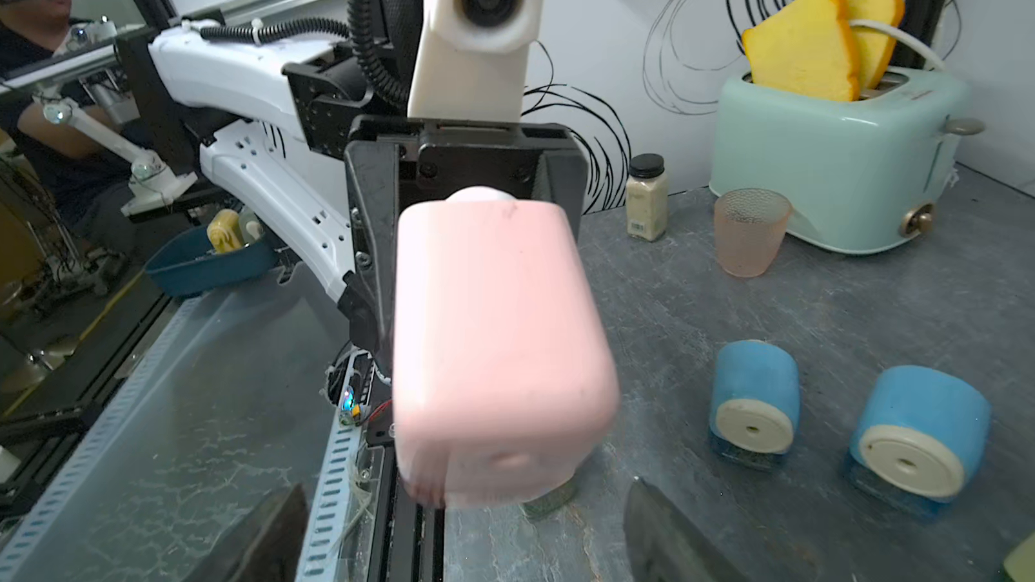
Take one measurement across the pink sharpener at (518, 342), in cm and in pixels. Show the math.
True span: about 5.0 cm
Edges: (393, 353), (604, 335)
Span in the image = sqrt((604 - 393)^2 + (353 - 335)^2) = 212 px
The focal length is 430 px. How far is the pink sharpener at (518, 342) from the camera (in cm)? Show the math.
Distance from the camera = focal length * true span / span in the image = 430 * 5.0 / 212 = 10.1 cm
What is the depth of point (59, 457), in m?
0.57
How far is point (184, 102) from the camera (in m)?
0.39
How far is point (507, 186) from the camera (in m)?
0.19
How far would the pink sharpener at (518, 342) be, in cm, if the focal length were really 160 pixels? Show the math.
Distance from the camera = focal length * true span / span in the image = 160 * 5.0 / 212 = 3.8 cm
